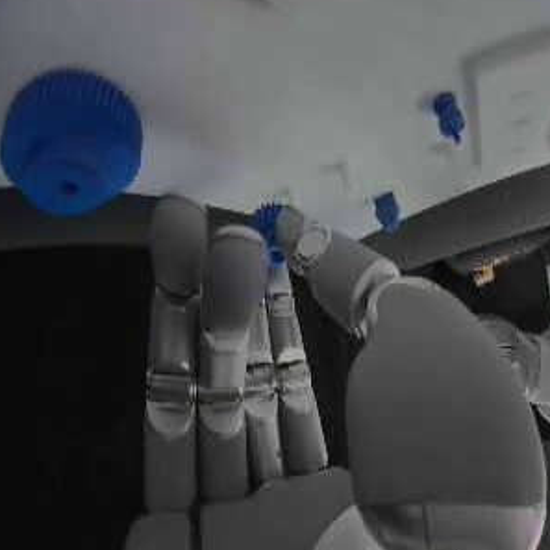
how about the point at (x=376, y=128), is it farther than 3.5 inches from the camera
1) Yes
2) No
1
hey which is further back, the point at (x=508, y=82) or the point at (x=173, y=176)
1) the point at (x=508, y=82)
2) the point at (x=173, y=176)
2
Pick the nearer of the point at (x=141, y=221) and the point at (x=241, y=60).
1) the point at (x=141, y=221)
2) the point at (x=241, y=60)
2
Next, the distance between the point at (x=391, y=106) and the point at (x=241, y=60).
1) 3 inches
2) 2 inches
1
Estimate depth: the point at (x=391, y=106).
1) 1 inch
2) 4 inches
3) 2 inches
4) 9 inches
2
Determine whether the point at (x=467, y=197) is positioned at a distance of less than 18 inches from the camera.
1) No
2) Yes
2
How far from the point at (x=508, y=82) is the point at (x=141, y=221)?
1) 14 inches
2) 9 inches
3) 6 inches
4) 23 inches
2
